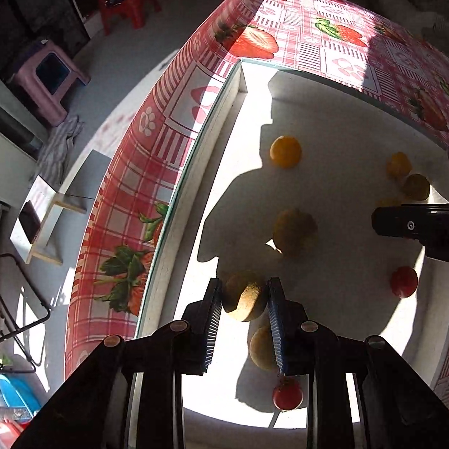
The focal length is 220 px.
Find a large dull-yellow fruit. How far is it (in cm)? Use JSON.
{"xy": [295, 231], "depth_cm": 11.6}
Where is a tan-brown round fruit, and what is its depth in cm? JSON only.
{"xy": [243, 298], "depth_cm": 10.8}
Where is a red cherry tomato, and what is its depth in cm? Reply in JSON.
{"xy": [287, 394], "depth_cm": 10.1}
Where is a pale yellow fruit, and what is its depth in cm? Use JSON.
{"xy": [261, 348], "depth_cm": 10.3}
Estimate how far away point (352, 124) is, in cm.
16.2
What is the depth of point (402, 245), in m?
0.140
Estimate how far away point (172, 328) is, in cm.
7.3
